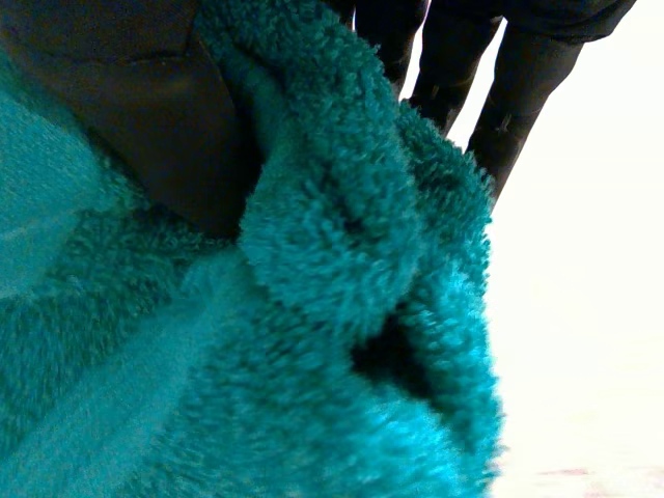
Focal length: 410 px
Prompt: i need the depth for pixel (663, 392)
In centimeters, please. Leave out the unit.
Response: 60

